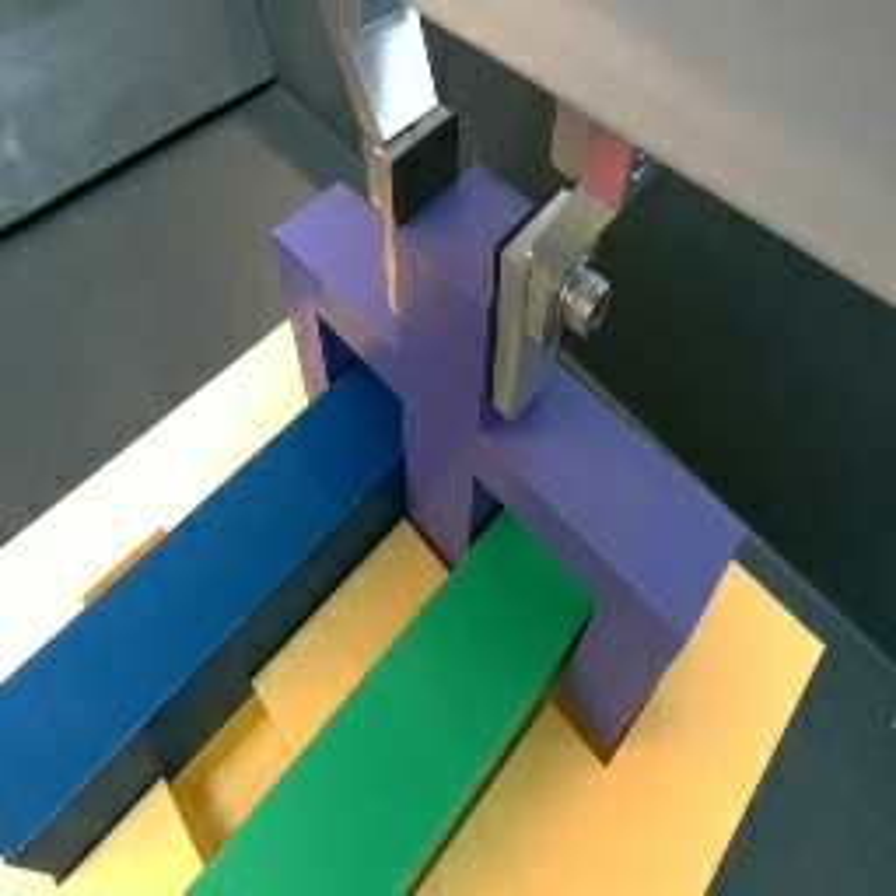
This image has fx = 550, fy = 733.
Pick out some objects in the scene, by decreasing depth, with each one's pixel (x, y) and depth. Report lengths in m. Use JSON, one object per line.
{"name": "yellow wooden board", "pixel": [166, 474], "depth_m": 0.218}
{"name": "yellow wooden board", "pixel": [323, 663], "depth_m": 0.185}
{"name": "yellow wooden board", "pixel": [659, 817], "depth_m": 0.165}
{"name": "yellow wooden board", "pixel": [148, 852], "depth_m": 0.160}
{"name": "blue block", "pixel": [145, 677], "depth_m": 0.156}
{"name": "green block", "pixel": [365, 810], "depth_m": 0.141}

